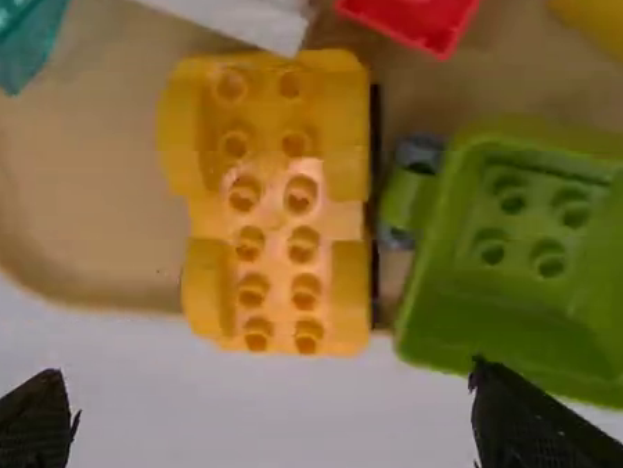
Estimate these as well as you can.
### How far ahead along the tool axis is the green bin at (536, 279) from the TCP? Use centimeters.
roughly 4.9 centimeters

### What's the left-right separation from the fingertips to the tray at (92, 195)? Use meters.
0.063 meters to the left

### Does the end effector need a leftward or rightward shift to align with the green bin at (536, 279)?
right

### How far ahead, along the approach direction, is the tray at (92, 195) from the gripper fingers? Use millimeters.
roughly 102 millimeters

